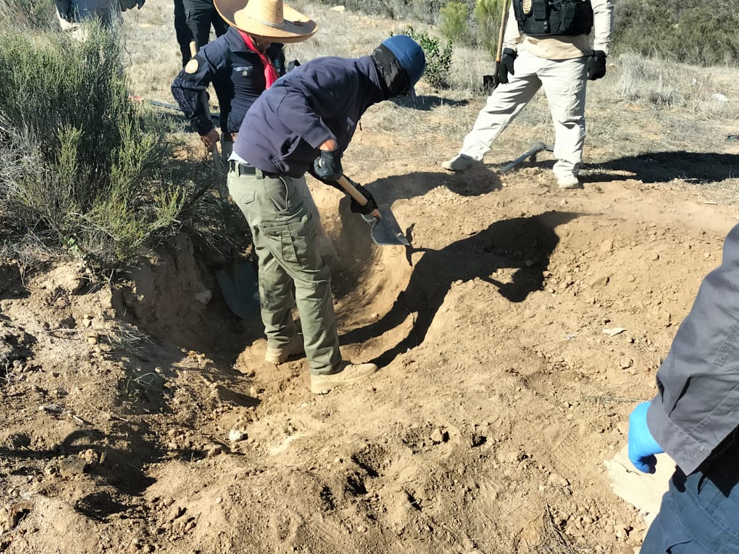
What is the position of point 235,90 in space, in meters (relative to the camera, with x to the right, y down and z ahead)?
(-0.87, -1.22, 4.41)

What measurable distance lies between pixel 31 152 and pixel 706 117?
706 centimetres

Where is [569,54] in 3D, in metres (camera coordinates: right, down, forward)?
(1.53, -1.72, 5.41)

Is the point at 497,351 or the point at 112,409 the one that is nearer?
the point at 112,409

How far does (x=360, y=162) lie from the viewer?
624 cm

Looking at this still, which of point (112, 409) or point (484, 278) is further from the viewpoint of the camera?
point (484, 278)

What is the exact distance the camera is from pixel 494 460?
2.93 m

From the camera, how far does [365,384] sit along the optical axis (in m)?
3.81

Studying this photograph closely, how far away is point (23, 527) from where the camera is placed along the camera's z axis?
7.54 feet

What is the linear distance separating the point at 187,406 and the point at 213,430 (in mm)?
214

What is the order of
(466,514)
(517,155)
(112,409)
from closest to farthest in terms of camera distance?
(466,514) < (112,409) < (517,155)

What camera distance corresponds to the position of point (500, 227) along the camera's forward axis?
514cm

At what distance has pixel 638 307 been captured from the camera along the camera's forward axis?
4.27 m

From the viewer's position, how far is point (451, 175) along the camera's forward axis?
599 cm

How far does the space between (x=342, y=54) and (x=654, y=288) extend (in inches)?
263

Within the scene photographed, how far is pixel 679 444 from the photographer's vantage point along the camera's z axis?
156 centimetres

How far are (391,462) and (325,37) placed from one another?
931 cm

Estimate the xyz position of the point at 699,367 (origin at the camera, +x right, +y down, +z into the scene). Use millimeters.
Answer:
(648, 175, 1457)

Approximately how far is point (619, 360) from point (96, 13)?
5205 millimetres

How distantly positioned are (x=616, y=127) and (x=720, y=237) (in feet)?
9.92

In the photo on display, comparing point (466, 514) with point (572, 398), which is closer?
point (466, 514)

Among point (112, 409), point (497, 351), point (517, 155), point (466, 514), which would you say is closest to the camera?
point (466, 514)

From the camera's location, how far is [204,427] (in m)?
3.46
